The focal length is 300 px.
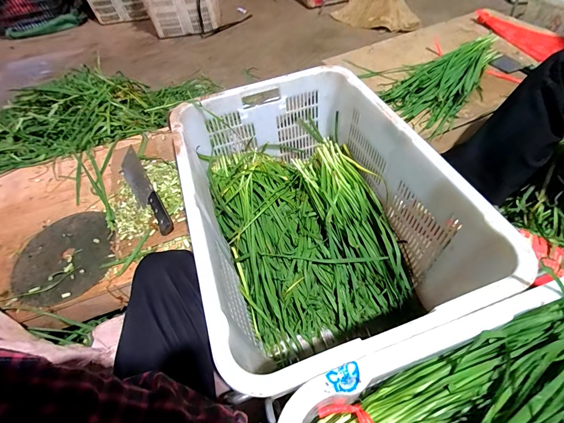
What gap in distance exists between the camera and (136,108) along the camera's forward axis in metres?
0.923

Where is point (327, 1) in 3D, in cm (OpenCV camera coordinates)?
(25.5, -116.9, 165.0)

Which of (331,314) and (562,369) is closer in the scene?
(562,369)

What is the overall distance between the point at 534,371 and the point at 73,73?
1.264 m

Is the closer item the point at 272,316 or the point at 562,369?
the point at 562,369

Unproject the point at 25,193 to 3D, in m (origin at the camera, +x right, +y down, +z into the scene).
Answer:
(-0.607, -0.042, 0.699)

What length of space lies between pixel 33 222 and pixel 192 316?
19.57 inches

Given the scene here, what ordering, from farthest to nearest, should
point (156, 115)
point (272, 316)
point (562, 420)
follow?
point (156, 115) → point (272, 316) → point (562, 420)

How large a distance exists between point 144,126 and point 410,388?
87.8cm

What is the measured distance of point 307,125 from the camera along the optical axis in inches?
33.74

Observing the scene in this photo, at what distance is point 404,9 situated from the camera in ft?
4.917

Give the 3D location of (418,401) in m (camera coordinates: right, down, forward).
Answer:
(0.162, 0.225, 0.351)

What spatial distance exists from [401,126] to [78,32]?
81.90 inches

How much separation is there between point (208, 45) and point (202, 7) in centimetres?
18.3

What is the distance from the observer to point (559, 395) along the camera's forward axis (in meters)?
0.309

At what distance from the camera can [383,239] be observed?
0.696 metres

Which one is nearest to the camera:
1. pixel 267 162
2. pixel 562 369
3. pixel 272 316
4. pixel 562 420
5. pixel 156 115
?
pixel 562 420

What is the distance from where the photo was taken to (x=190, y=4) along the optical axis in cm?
150.2

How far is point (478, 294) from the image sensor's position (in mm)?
389

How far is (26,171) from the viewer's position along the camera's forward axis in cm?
74.3

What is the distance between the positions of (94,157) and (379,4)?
1526mm

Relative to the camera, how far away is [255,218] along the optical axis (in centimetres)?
70.9
